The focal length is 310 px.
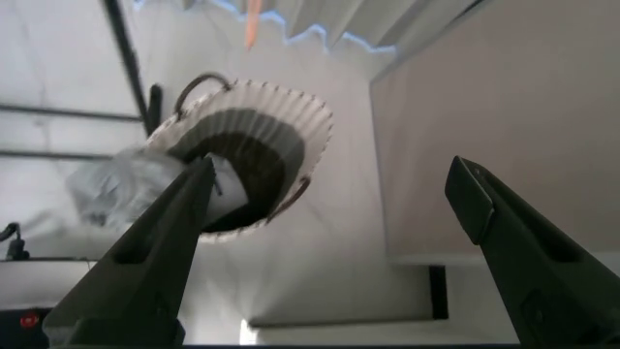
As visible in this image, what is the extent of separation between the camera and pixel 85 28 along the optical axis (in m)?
1.063

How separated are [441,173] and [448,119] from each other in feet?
0.596

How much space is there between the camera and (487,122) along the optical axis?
3.041 ft

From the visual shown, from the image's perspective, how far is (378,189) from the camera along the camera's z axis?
132.7cm

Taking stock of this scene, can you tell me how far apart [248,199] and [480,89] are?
837 millimetres

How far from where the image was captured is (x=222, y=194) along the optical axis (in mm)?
1076

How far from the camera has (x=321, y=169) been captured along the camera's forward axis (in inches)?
49.66

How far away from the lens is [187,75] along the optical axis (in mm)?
1149

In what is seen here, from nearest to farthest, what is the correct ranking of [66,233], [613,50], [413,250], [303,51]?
1. [613,50]
2. [66,233]
3. [413,250]
4. [303,51]

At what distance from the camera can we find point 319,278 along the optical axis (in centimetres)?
116.7

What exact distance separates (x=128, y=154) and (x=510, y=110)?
3.171 ft

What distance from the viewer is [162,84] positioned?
1.113 metres

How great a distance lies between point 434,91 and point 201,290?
1059mm

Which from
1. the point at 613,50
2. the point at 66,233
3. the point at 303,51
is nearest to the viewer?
the point at 613,50

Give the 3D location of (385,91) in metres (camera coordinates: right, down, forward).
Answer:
(0.335, -0.361, 1.354)

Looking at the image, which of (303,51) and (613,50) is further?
(303,51)

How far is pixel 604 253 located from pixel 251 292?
3.178ft

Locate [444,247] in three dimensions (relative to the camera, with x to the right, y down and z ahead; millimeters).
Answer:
(454, 242, 1036)

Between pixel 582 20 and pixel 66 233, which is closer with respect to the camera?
pixel 582 20

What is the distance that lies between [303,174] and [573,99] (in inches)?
26.84

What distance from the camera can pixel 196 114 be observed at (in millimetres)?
745

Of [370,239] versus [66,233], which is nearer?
[66,233]

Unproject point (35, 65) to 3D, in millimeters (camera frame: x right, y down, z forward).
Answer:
(-877, -353, 991)
